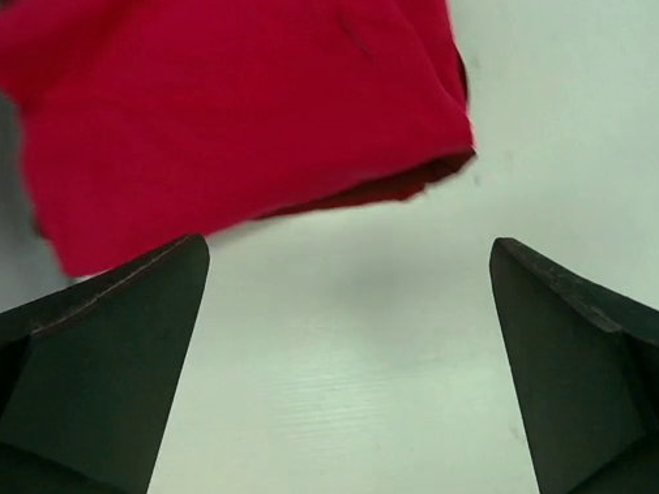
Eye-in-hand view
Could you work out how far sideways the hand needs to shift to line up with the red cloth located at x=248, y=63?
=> Left 0.066 metres
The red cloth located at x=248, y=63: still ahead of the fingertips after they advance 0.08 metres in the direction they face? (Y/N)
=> Y
